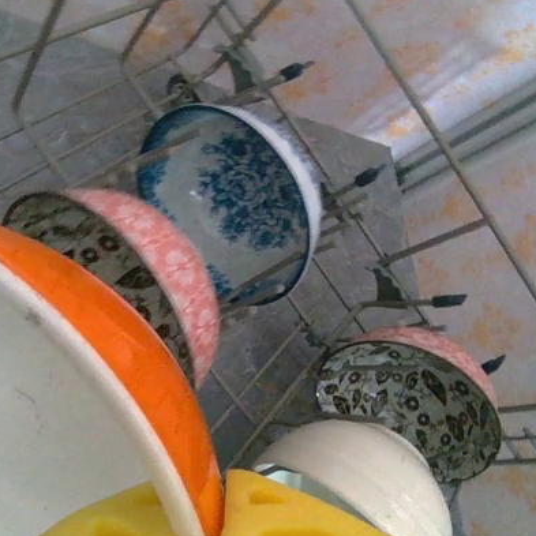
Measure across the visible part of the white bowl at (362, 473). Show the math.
Real span ≈ 9.0 cm
Edges: (291, 432), (450, 522)
Span in pixels = √((450 - 291)² + (522 - 432)²) = 183 px
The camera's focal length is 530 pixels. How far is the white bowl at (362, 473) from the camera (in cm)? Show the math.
Depth = focal length · real span / span in pixels = 530 · 9.0 / 183 = 26.1 cm
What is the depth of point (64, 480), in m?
0.121
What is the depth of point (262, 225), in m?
0.324
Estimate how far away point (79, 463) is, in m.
0.118
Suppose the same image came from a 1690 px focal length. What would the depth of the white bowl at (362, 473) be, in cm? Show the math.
Depth = focal length · real span / span in pixels = 1690 · 9.0 / 183 = 83.1 cm
